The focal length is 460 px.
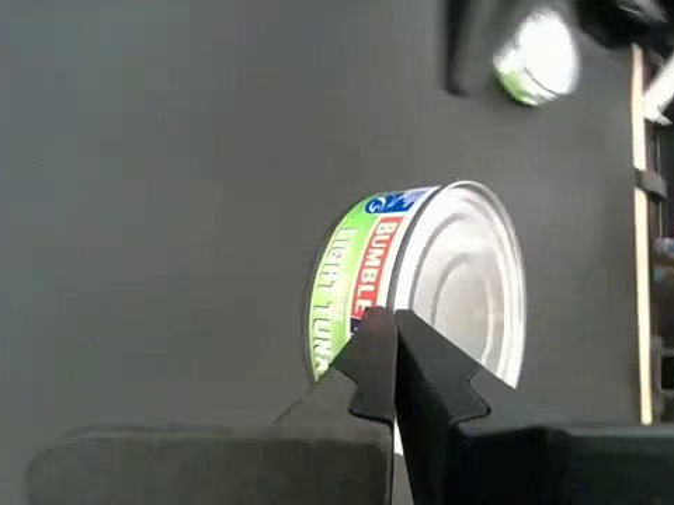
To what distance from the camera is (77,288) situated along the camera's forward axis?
0.236m

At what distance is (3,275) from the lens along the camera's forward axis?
22.2 cm

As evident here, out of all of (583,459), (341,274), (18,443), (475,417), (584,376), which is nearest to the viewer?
(583,459)

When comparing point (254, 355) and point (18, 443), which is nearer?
point (18, 443)

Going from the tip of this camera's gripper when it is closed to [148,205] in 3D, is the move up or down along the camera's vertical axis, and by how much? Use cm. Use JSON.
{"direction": "up", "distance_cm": 4.7}

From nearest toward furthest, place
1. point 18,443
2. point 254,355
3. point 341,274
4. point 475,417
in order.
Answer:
point 475,417, point 341,274, point 18,443, point 254,355

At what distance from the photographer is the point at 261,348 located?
0.277 m

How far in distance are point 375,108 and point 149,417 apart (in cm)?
25.8

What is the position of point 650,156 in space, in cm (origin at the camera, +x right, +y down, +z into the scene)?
(38.4, -11.8, 54.1)

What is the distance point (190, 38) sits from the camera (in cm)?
28.5

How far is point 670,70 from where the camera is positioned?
21.12 inches

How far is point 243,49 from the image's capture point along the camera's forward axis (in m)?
0.301

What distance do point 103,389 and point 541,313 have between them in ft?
1.140

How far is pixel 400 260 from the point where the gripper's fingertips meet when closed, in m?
0.020

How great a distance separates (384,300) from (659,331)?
51.7 cm

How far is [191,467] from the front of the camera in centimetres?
3.6

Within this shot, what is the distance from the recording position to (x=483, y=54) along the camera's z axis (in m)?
0.187

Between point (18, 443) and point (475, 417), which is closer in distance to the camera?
point (475, 417)

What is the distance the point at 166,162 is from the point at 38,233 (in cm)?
7.5

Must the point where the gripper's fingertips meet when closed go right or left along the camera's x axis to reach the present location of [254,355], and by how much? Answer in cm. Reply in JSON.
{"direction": "left", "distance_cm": 6.3}

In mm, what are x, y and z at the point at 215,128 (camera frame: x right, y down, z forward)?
(-75, -77, 284)

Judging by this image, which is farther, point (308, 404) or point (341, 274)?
point (341, 274)

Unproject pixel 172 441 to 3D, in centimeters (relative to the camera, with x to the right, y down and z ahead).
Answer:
(-1.3, 1.5, 3.5)

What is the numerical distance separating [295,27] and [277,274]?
177mm

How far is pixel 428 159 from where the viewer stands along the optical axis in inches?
14.35

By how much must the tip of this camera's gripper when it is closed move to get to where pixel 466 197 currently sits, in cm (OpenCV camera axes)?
(2.5, -3.6, 2.3)
